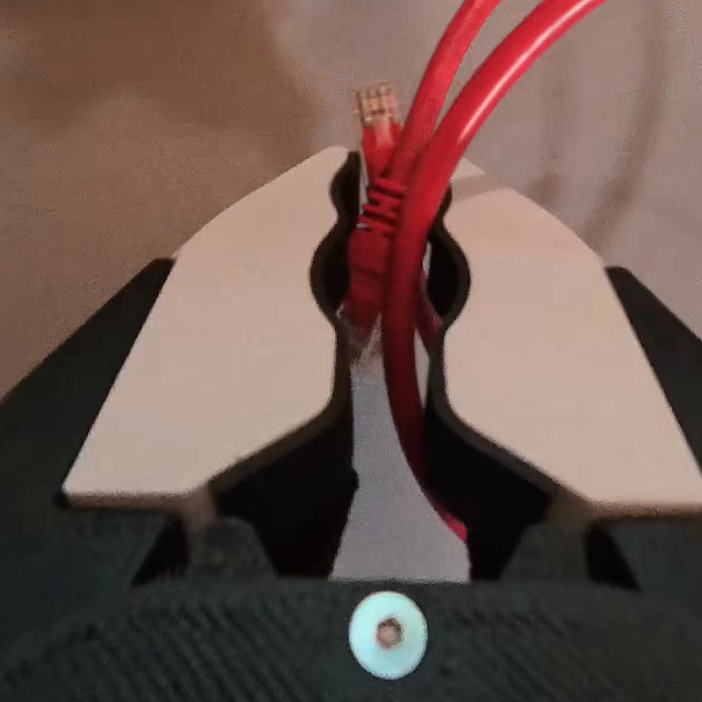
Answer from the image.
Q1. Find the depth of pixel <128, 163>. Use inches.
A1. Pixel <128, 163> sits about 7.0 inches away.

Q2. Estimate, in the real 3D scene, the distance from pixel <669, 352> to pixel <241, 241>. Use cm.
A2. Best guess: 6.3 centimetres.

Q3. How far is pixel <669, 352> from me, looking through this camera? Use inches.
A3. Approximately 3.2 inches.

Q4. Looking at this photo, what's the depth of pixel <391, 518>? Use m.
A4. 0.203 metres from the camera.

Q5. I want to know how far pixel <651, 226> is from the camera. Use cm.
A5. The camera is 19.8 centimetres from pixel <651, 226>.

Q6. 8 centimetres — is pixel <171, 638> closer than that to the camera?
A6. yes

